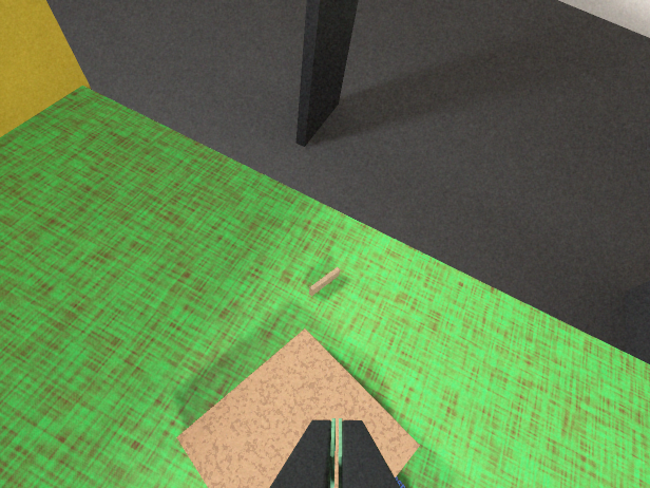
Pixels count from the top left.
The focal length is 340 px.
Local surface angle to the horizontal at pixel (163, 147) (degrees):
0
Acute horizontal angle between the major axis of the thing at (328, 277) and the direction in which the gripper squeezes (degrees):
42
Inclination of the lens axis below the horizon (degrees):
58
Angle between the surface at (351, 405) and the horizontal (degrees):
11
